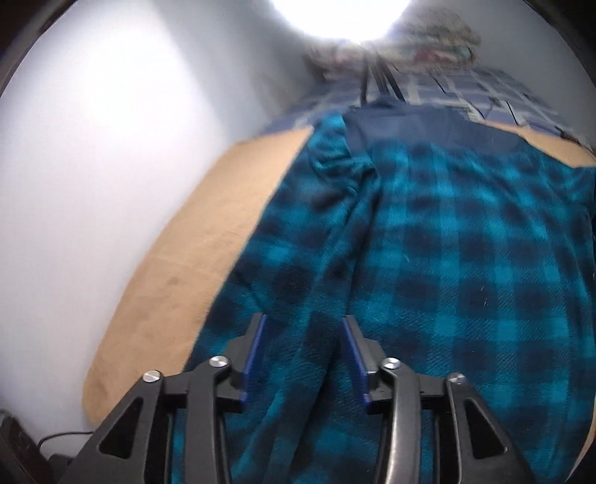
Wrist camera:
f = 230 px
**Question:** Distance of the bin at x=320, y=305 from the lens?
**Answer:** I can't find the bin in this picture.

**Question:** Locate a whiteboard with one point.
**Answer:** The camera can't see the whiteboard from here.

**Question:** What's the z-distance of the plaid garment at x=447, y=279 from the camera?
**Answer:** 155 mm or so.

